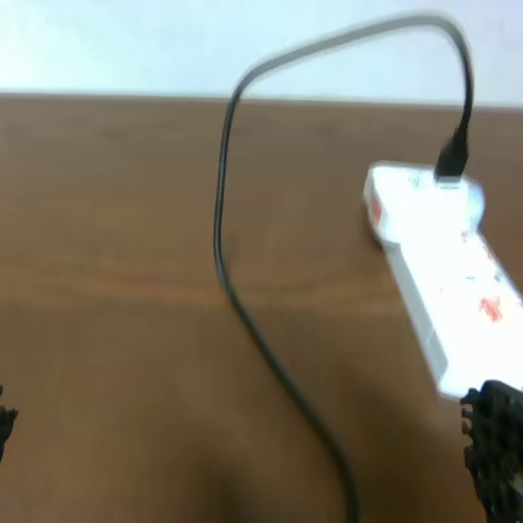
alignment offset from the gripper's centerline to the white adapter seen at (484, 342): Right by 13.1 cm, down by 6.7 cm
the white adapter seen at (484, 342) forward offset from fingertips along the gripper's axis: 13.0 cm
